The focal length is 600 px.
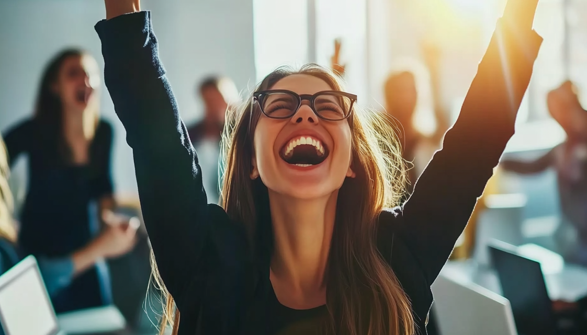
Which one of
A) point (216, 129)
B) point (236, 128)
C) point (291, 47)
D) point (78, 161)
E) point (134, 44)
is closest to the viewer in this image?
point (134, 44)

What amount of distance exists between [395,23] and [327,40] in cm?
66

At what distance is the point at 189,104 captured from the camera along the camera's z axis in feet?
17.6

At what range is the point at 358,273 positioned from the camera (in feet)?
3.44

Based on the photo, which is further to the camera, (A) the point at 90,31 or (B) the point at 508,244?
(A) the point at 90,31

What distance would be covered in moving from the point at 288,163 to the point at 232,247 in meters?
0.17

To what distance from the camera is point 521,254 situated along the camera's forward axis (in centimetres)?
173

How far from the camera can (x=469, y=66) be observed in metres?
5.82

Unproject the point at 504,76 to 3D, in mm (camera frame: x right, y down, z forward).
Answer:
(367, -158, 1033)

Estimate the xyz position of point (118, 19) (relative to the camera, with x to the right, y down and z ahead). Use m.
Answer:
(-0.26, -0.22, 0.90)

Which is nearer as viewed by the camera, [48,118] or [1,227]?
[1,227]

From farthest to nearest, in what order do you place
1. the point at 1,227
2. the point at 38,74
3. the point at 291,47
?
the point at 291,47
the point at 38,74
the point at 1,227

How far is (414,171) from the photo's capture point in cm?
277

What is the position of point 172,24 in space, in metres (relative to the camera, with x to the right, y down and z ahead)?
(-1.04, -1.23, 5.18)

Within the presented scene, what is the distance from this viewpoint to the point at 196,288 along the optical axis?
99cm

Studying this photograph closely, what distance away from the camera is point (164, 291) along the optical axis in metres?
1.10

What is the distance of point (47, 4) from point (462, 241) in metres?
3.76

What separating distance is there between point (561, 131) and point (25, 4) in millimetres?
4792

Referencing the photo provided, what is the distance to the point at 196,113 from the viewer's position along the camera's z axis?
5410 mm

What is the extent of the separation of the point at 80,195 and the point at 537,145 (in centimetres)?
470

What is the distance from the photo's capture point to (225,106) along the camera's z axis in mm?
3939

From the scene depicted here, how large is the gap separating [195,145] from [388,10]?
2601mm

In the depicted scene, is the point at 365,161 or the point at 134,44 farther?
the point at 365,161
